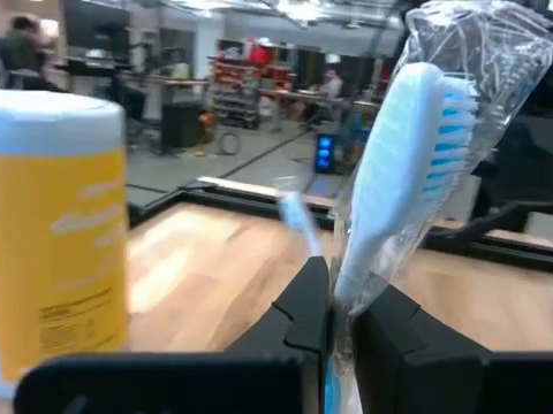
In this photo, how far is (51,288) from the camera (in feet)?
0.858

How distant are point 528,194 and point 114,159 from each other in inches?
11.80

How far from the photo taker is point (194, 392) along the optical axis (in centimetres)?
3.6

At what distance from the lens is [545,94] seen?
0.255 meters

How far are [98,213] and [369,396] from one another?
242 millimetres

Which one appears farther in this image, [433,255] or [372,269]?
[433,255]

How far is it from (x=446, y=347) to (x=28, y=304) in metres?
0.283

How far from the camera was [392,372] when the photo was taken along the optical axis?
0.062 m

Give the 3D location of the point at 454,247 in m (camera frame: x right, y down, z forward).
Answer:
(0.316, 0.073, 0.641)

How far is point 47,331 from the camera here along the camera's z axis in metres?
0.269

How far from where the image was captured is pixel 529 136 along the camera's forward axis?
0.850ft

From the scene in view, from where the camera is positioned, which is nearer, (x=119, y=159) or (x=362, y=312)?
(x=362, y=312)

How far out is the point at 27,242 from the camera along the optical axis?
0.247 m

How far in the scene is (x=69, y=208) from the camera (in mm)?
253

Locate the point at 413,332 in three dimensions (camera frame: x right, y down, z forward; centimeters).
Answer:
(2.4, 2.2, 6.3)

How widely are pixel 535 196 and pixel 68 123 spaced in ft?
1.050

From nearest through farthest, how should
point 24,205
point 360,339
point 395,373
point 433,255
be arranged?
point 395,373 < point 360,339 < point 24,205 < point 433,255

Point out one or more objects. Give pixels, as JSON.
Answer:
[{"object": "plastic-wrapped blue-and-white toothbrush", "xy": [407, 150]}]
